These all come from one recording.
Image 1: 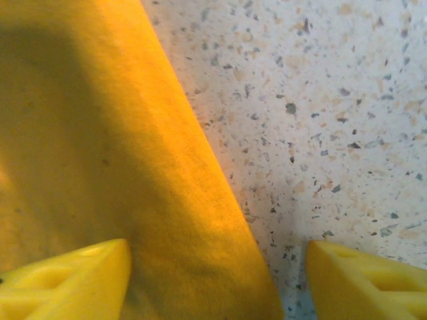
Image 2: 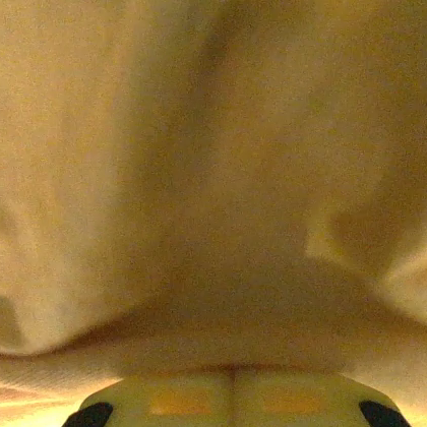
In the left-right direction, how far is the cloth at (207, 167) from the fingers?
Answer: 0.5 centimetres left.
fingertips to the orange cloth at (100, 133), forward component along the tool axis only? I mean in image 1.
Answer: 2.3 centimetres.
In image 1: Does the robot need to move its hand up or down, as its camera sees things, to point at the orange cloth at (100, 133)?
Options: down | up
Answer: up
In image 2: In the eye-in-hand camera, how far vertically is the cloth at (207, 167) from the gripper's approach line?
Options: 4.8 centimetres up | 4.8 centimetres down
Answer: 4.8 centimetres up
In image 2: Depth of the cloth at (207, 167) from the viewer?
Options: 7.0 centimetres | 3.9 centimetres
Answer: 7.0 centimetres
